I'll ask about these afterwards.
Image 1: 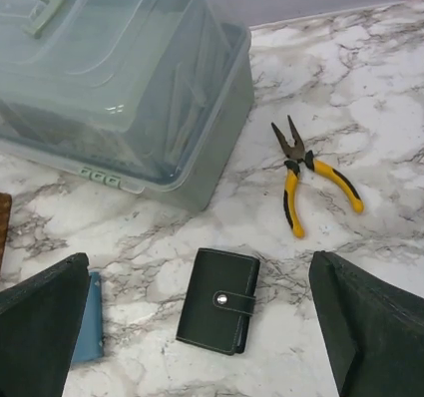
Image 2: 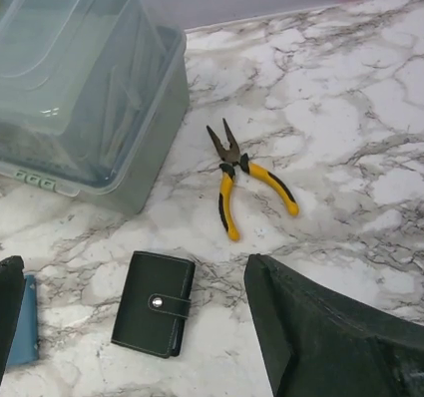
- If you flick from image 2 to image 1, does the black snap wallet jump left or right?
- right
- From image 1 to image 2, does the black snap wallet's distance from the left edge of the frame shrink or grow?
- shrink
